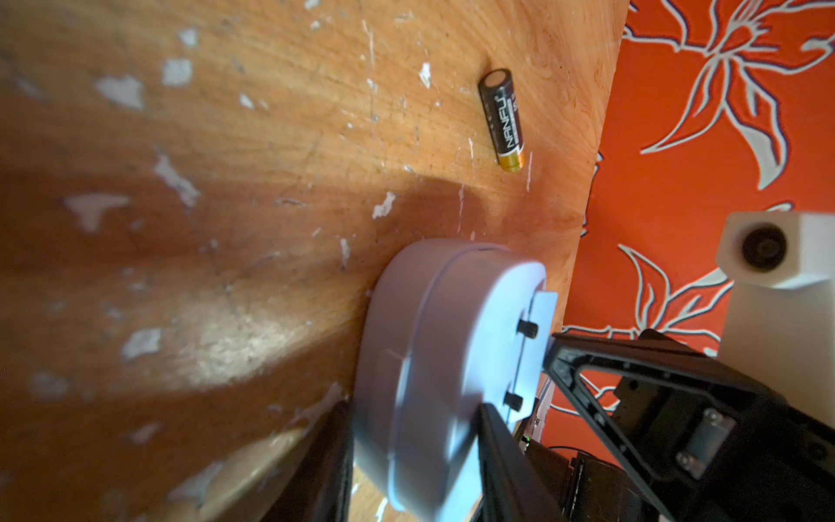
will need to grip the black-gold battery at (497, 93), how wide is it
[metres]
About 0.014 m.
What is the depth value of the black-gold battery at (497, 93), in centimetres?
About 12.5 cm.
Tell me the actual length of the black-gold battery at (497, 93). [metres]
About 0.049 m.
